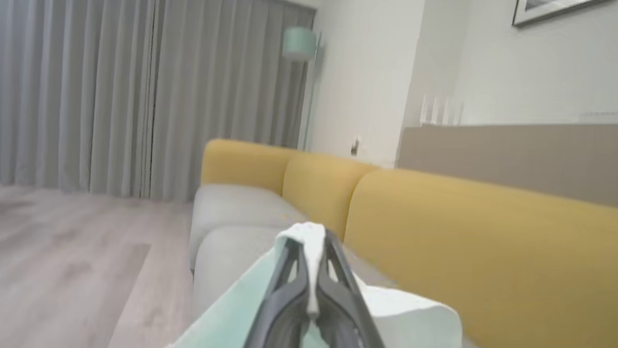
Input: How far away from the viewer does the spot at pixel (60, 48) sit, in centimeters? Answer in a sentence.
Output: Seen from the camera, the spot at pixel (60, 48) lies at a depth of 294.2 cm.
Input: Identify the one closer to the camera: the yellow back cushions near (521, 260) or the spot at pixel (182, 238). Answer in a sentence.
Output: Weighing the yellow back cushions near (521, 260) against the spot at pixel (182, 238) for camera distance, the nearer is the yellow back cushions near (521, 260).
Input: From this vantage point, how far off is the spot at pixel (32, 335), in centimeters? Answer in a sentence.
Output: The estimated depth of the spot at pixel (32, 335) from the camera is 96.6 cm.
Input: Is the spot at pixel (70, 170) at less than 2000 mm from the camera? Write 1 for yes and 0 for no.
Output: 0
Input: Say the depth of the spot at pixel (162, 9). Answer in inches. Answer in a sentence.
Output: Along the camera's viewing axis, the spot at pixel (162, 9) is 124.1 in out.
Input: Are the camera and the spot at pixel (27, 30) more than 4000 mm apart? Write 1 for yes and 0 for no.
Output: 0
